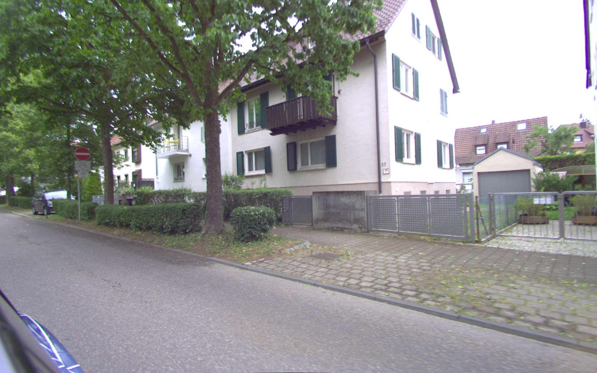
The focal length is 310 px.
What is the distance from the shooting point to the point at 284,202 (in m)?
11.7

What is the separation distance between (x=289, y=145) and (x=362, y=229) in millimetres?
7077

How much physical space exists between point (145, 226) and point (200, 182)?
10.9 metres

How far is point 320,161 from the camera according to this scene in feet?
47.0

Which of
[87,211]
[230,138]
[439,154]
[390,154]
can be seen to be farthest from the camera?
[230,138]

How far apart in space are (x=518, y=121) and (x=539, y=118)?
1882mm

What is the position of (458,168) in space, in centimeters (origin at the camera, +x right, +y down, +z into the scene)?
(958, -97, 1806)

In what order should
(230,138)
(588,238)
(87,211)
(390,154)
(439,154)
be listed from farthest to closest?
(230,138) > (439,154) > (87,211) > (390,154) > (588,238)

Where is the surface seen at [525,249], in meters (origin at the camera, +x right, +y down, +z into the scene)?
(4.89, 1.32, 6.55)

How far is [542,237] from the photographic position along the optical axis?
7503 millimetres

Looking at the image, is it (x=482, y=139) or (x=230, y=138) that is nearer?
(x=230, y=138)

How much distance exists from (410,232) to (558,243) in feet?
10.6

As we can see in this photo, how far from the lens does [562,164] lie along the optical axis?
23.4 m

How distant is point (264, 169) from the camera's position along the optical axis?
56.4ft

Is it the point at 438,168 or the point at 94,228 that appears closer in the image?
the point at 94,228

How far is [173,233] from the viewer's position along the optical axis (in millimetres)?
9034

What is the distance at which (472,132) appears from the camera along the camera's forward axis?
37.7 metres

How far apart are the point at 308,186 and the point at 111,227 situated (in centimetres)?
819

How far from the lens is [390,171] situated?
38.7ft

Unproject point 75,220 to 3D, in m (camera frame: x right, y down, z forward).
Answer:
(-10.55, 1.63, 14.95)

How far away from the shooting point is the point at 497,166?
20235 mm

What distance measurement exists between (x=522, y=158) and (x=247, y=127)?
17.1 m

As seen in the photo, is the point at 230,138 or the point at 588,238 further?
the point at 230,138
